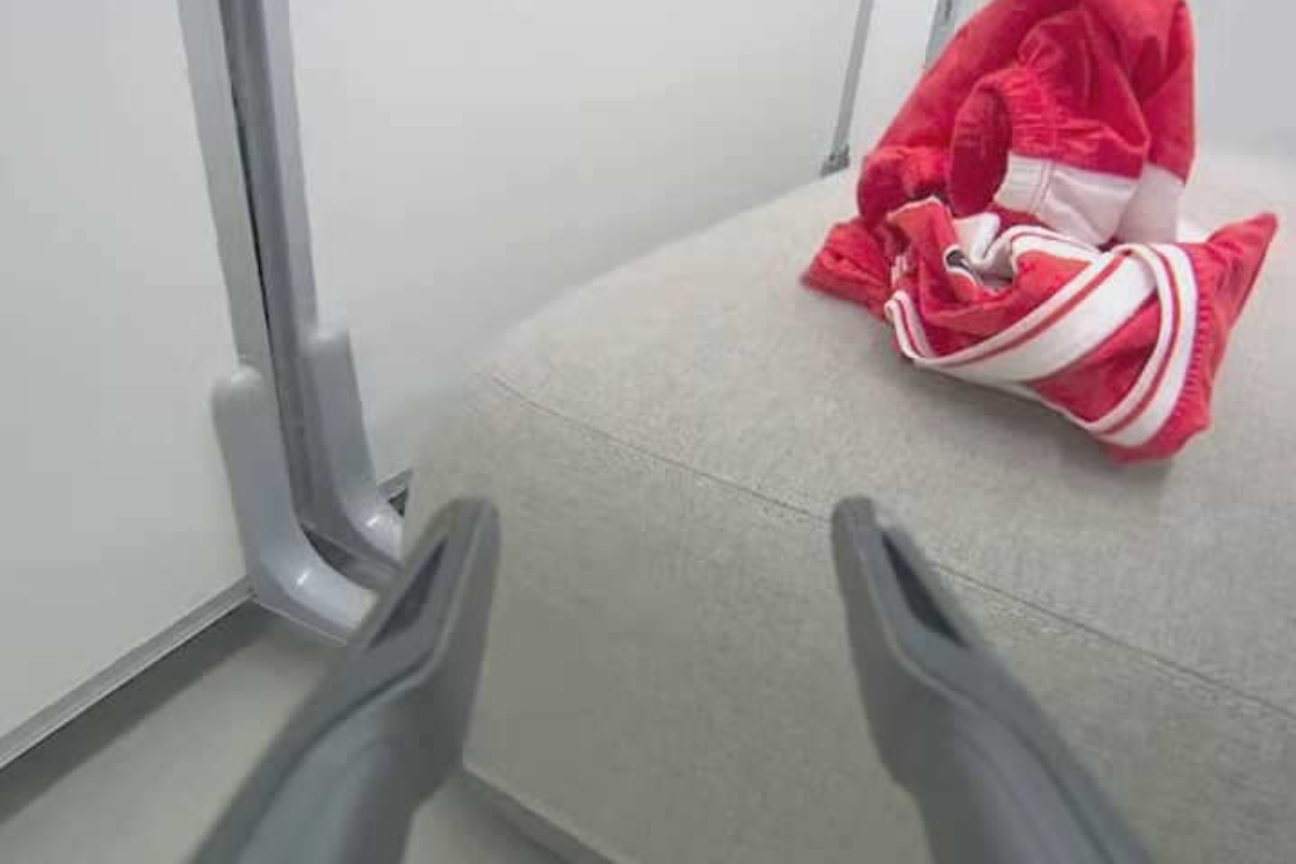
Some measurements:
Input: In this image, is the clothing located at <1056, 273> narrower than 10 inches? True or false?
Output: true
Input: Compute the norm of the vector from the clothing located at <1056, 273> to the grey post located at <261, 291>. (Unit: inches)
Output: Close to 19.5 inches.
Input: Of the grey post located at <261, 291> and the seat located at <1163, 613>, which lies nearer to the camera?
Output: It looks like the seat is nearer.
